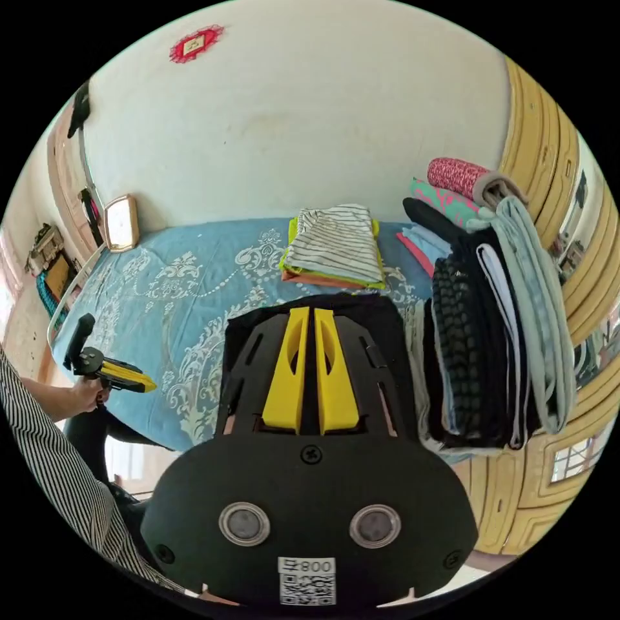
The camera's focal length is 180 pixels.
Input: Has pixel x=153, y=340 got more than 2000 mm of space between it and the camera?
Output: No.
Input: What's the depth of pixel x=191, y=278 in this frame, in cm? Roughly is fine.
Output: 85 cm.
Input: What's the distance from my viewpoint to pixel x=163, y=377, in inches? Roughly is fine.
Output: 21 in.
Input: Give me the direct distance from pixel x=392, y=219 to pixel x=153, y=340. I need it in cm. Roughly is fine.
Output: 173 cm.
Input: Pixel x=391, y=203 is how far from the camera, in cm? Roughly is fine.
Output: 115 cm.
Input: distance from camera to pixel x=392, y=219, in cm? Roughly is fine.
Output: 125 cm.
